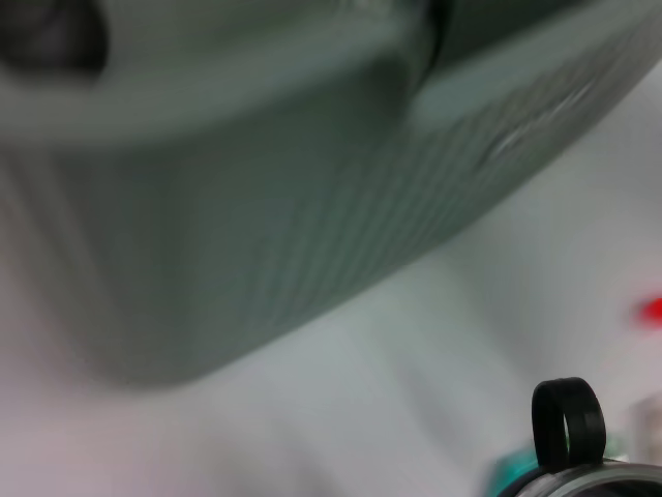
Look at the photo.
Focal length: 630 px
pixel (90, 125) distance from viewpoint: 0.10m.
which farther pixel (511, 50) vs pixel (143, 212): Pixel (511, 50).
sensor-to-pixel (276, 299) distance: 0.23m.
